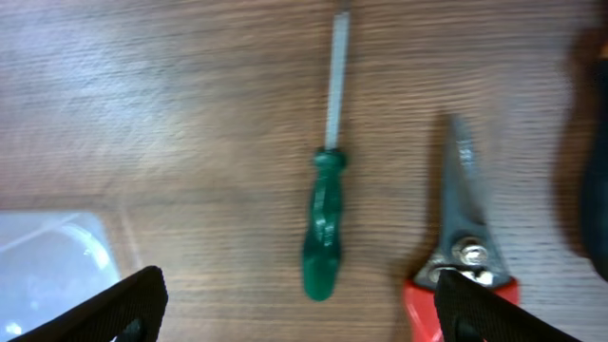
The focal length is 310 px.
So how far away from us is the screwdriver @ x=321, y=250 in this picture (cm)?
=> ~13.7 centimetres.
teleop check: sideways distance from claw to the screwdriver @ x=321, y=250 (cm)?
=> 0.9 centimetres right.
